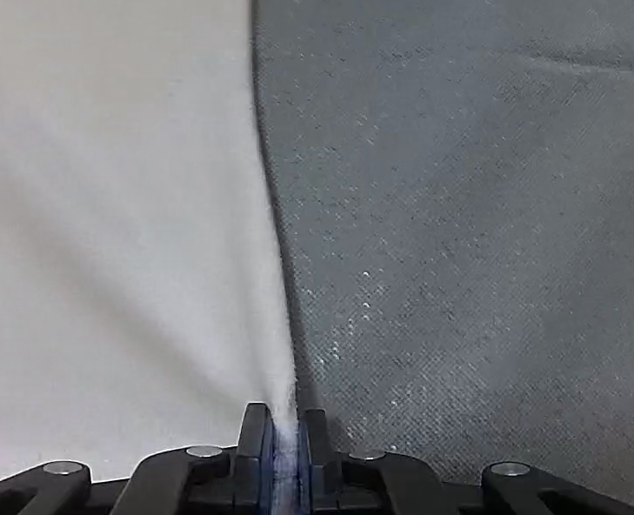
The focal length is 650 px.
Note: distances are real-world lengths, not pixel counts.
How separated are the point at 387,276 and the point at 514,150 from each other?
56 mm

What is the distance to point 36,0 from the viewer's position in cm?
21.4

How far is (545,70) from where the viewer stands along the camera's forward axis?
199 millimetres

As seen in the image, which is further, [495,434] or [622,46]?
[622,46]

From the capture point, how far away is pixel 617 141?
0.629 ft

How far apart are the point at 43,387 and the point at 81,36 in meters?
0.12

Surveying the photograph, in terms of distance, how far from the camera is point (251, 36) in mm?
207

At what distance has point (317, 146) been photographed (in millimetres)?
196

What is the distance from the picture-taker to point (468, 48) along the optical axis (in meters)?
0.20

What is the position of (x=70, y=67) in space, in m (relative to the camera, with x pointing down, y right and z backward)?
(-0.066, -0.084, -0.207)

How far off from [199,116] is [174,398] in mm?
90

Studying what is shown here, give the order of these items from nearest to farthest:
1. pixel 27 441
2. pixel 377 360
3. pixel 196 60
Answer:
pixel 27 441 → pixel 377 360 → pixel 196 60

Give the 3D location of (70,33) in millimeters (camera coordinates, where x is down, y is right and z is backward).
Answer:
(-80, -87, -210)

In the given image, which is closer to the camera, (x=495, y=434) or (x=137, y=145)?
(x=495, y=434)

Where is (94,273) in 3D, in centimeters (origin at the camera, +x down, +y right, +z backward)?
(0.5, -6.5, -18.5)

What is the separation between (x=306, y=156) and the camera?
195mm

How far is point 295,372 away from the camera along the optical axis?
0.564 feet

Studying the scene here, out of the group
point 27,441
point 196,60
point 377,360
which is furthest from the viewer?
point 196,60

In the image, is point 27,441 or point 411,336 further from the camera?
point 411,336

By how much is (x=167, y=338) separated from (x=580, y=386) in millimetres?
117

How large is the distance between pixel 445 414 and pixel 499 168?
0.07m

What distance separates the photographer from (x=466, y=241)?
18.7 centimetres

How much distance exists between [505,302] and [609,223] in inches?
1.67
